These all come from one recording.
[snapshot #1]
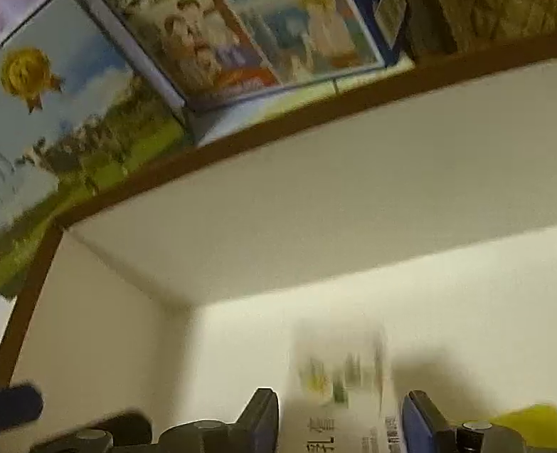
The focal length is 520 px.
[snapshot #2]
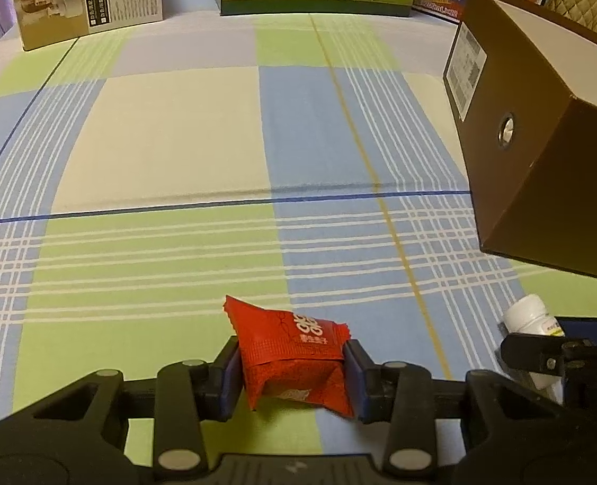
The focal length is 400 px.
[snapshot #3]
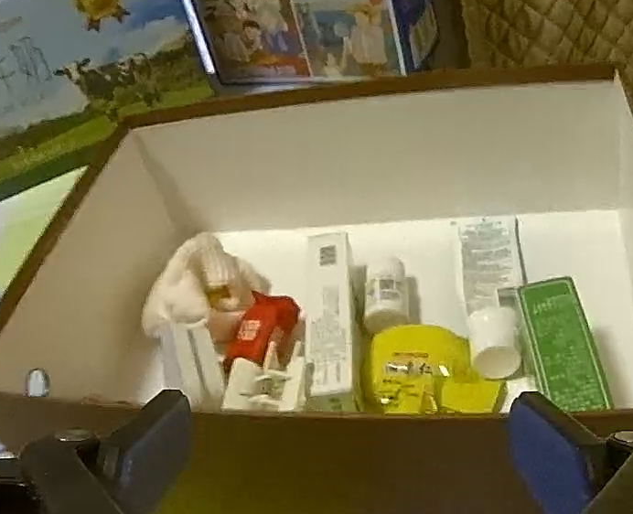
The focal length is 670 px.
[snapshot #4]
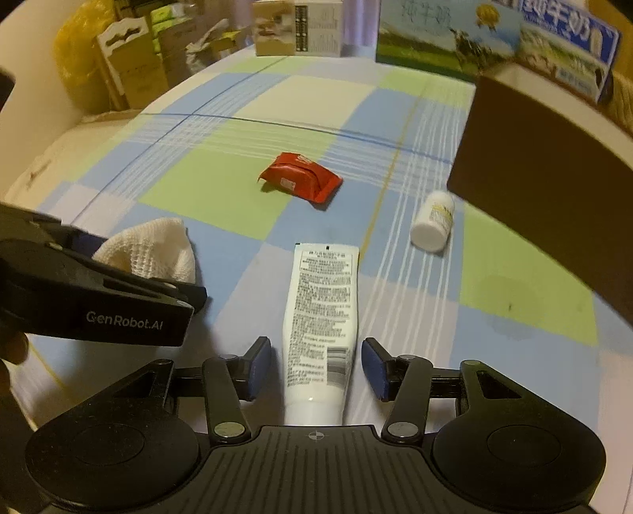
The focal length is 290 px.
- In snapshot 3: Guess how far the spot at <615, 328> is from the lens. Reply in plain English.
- The camera's distance to the spot at <615, 328> comes out to 37.8 centimetres.
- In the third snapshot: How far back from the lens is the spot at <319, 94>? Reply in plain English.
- The depth at the spot at <319, 94> is 43.4 centimetres.
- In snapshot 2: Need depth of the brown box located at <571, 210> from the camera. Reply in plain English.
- The camera is separated from the brown box located at <571, 210> by 19.2 centimetres.
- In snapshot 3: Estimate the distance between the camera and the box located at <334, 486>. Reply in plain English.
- The estimated depth of the box located at <334, 486> from the camera is 28.2 centimetres.
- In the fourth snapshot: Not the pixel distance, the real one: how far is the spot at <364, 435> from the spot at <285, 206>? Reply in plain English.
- A straight line from the spot at <364, 435> to the spot at <285, 206> would be 20.5 centimetres long.
